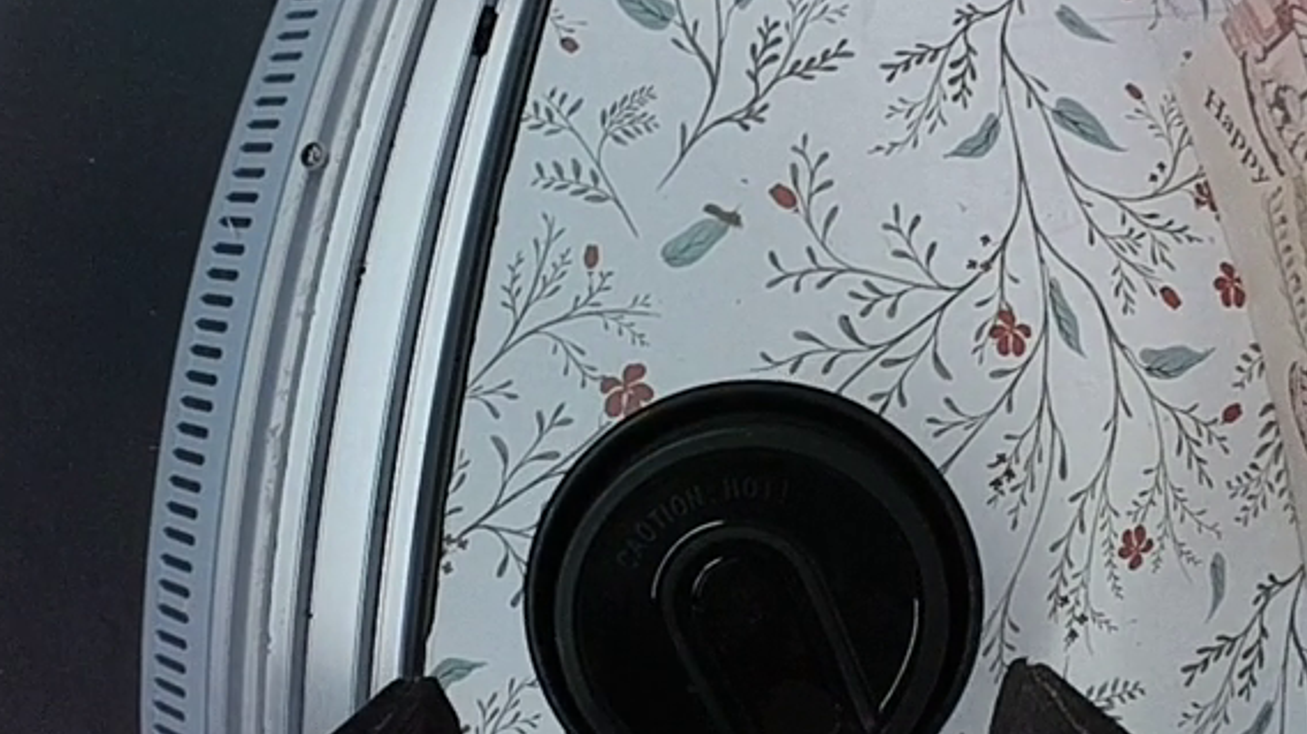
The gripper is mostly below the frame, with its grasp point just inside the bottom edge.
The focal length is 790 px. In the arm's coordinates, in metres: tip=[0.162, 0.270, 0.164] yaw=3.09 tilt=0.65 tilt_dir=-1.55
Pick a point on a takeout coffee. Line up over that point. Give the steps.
Takeout coffee: pixel (755, 597)
Going straight down, the gripper lands at: (730, 662)
Gap right in the image ≈ 0.005 m
Gap up in the image ≈ 0.012 m
Image right, in the arm's axes = (cos(yaw), sin(yaw)) = (cos(3.09), sin(3.09)) = (-0.999, 0.052)
Image up, in the arm's axes = (-sin(yaw), cos(yaw)) = (-0.052, -0.999)
Move = gap right * image right + gap up * image up = 0.005 * (-0.999, 0.052) + 0.012 * (-0.052, -0.999) = (-0.006, -0.012) m
Goal = tip + move = (0.162, 0.270) + (-0.006, -0.012) = (0.156, 0.258) m
Length of the move = sqrt((-0.006)^2 + (-0.012)^2) = 0.013 m
Already lined up (within 0.02 m)? 0.013 < 0.02, so yes
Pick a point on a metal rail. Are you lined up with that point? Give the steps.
Metal rail: pixel (362, 350)
Going straight down, the gripper lands at: (730, 662)
Gap right in the image ≈ -0.138 m
Gap up in the image ≈ 0.081 m
Image right, in the arm's axes = (cos(yaw), sin(yaw)) = (cos(3.09), sin(3.09)) = (-0.999, 0.052)
Image up, in the arm's axes = (-sin(yaw), cos(yaw)) = (-0.052, -0.999)
Move = gap right * image right + gap up * image up = -0.138 * (-0.999, 0.052) + 0.081 * (-0.052, -0.999) = (0.134, -0.088) m
Goal = tip + move = (0.162, 0.270) + (0.134, -0.088) = (0.296, 0.182) m
Length of the move = sqrt(0.134^2 + (-0.088)^2) = 0.160 m
Lined up (within 0.02 m)? 0.160 >= 0.02, so no
